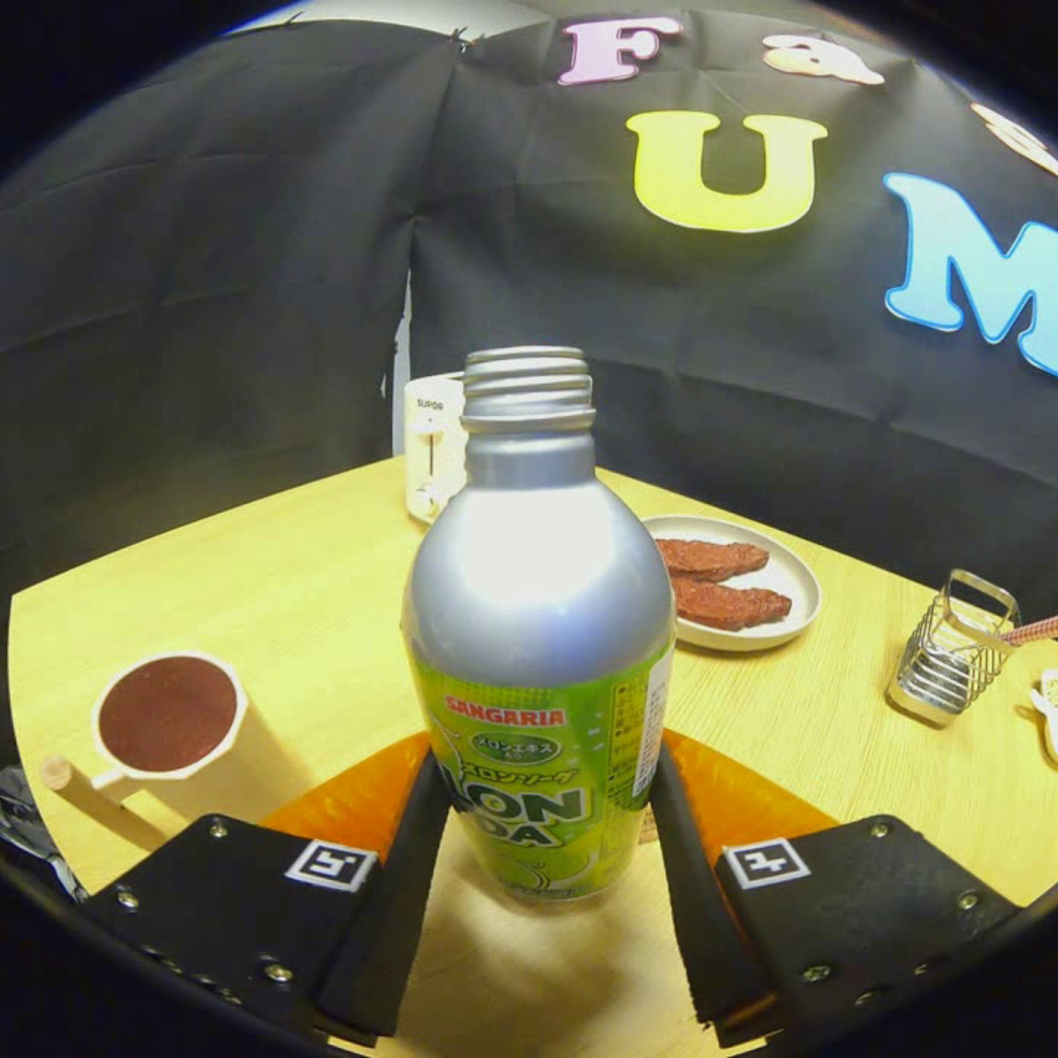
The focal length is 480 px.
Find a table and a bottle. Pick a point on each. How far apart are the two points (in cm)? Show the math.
Table: pixel (301, 587), depth ≈ 41.6 cm
Bottle: pixel (538, 648), depth ≈ 8.4 cm
Difference in the image plane ≈ 23.5 cm
Depth difference = 41.6 − 8.4 = 33.2 cm
Total distance = √(difference in the image plane² + depth difference²) = √(23.5² + 33.2²) = 40.7 cm
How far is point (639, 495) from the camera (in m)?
0.624
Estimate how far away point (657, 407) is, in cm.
69.5
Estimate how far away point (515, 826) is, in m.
0.104
